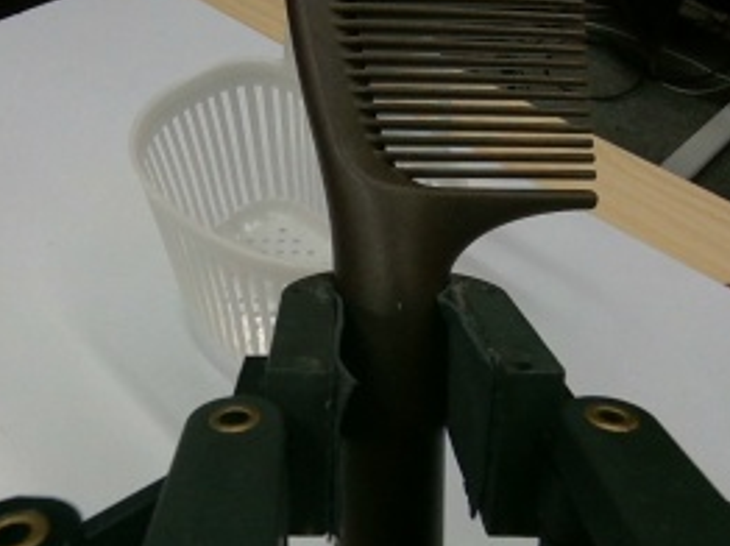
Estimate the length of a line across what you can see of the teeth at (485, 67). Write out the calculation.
Actual size ≈ 3.4 cm
Edge pixels: (348, 70), (582, 65)
Size in pixels = √((582 − 348)² + (70 − 65)²) = 234 px
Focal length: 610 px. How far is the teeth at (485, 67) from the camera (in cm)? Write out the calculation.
Depth = focal length × actual size ÷ size in pixels = 610 × 3.4 ÷ 234 = 8.9 cm
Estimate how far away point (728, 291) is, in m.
0.305
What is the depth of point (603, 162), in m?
0.404
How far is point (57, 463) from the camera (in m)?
0.252
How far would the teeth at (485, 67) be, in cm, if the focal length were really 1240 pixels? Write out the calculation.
Depth = focal length × actual size ÷ size in pixels = 1240 × 3.4 ÷ 234 = 18.0 cm
